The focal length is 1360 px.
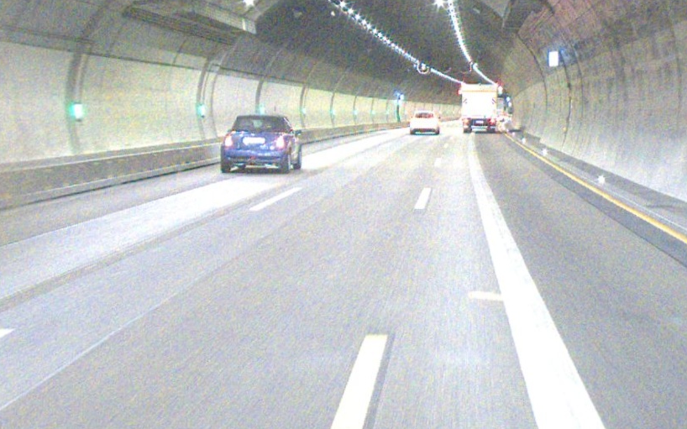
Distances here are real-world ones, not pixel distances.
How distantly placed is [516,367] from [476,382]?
24.1 inches

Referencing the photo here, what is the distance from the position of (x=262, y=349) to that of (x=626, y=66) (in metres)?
24.6

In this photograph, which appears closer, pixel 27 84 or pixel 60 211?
pixel 60 211

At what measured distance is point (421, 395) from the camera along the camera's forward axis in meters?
7.61

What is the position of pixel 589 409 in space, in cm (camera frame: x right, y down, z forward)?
(131, 99, 722)

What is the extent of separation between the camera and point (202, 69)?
6084cm

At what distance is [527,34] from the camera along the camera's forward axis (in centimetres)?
5919

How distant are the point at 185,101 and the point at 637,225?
4131 centimetres

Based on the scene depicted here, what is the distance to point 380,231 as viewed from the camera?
18065mm

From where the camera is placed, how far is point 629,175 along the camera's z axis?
29707 millimetres

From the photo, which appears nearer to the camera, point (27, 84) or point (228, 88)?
point (27, 84)

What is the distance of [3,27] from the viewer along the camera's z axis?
34594mm

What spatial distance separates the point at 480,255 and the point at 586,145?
27224 millimetres

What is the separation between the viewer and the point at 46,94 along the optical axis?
39.6m

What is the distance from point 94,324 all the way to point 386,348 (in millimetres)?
2383

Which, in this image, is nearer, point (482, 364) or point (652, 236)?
point (482, 364)

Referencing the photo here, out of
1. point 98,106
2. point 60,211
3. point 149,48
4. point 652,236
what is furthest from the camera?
point 149,48

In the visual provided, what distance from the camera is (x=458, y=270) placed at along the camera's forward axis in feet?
44.6

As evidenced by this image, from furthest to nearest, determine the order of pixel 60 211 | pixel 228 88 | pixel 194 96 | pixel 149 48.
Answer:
pixel 228 88 → pixel 194 96 → pixel 149 48 → pixel 60 211

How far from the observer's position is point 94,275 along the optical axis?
13.2m

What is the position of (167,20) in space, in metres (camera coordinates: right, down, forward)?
(-6.29, -6.66, 49.43)

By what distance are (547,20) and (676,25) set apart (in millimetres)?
22693

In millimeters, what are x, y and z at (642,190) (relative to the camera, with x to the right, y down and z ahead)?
(5756, -424, 25741)
